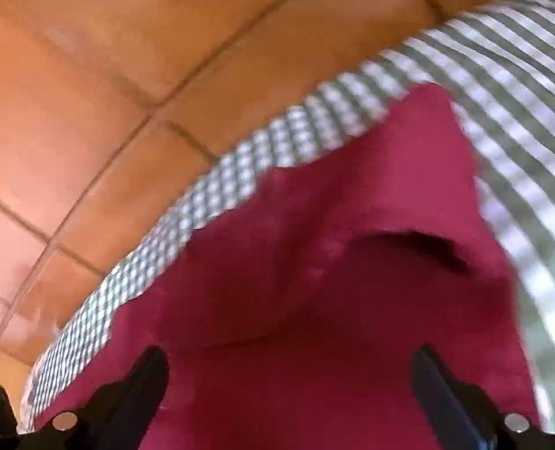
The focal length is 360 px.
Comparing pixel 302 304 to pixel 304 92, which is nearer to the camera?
pixel 302 304

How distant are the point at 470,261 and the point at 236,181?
1.083 feet

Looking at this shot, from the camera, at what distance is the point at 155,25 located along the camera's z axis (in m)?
0.397

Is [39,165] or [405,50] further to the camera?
[39,165]

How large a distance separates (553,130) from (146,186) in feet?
1.843

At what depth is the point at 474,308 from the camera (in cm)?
15.9

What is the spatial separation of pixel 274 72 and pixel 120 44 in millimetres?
217

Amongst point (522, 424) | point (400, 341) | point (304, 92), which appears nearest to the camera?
point (522, 424)

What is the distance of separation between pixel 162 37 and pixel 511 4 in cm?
42.9

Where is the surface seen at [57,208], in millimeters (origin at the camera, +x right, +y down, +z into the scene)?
(-419, -40, 590)

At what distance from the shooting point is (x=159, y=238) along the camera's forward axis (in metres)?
0.537

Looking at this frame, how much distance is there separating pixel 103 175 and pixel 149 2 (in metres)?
0.298

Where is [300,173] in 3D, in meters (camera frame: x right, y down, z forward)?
(0.021, -0.050, 0.340)

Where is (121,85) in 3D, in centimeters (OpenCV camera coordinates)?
(-22.2, -20.4, 45.0)

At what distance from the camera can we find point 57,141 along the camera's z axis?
0.499m

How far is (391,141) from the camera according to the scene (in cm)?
21.4

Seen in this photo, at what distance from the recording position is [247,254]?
314mm

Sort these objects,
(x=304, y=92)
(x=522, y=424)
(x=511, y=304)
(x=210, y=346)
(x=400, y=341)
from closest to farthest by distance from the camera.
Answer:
(x=522, y=424) < (x=511, y=304) < (x=400, y=341) < (x=210, y=346) < (x=304, y=92)

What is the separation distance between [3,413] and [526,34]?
2.000ft

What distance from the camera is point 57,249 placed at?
0.656 m

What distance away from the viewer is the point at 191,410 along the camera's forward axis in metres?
0.256

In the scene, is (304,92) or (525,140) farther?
(304,92)

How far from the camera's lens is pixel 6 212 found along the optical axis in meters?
0.585
